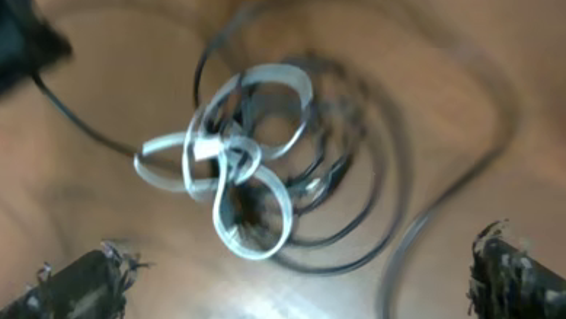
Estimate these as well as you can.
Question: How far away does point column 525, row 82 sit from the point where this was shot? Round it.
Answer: 33 centimetres.

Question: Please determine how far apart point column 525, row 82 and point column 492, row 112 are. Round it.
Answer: 3 centimetres.

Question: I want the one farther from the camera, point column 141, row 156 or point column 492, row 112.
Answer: Point column 141, row 156.

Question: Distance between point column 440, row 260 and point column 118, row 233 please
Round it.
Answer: 27 centimetres.

